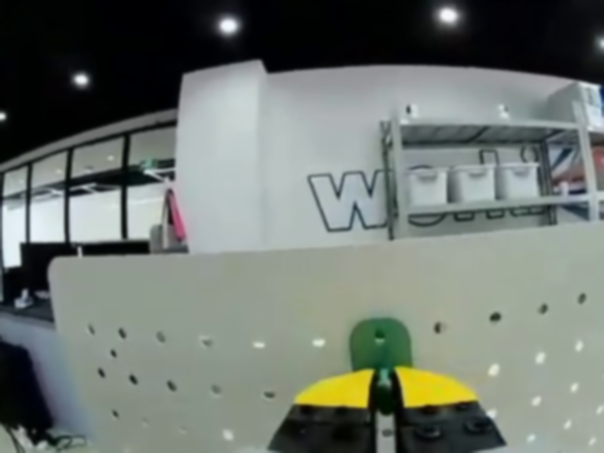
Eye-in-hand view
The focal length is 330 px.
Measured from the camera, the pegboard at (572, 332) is 0.4 feet away.
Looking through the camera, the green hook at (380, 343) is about 0.4 feet away.
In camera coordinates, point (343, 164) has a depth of 8.4 feet.
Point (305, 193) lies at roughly 8.5 feet from the camera.
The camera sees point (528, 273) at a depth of 0.4 feet.
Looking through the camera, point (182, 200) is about 8.0 feet away.
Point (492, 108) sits 7.8 feet from the camera.
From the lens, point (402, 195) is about 6.0 feet away.
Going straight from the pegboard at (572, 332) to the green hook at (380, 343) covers 0.3 feet.
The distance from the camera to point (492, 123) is 6.2 feet.
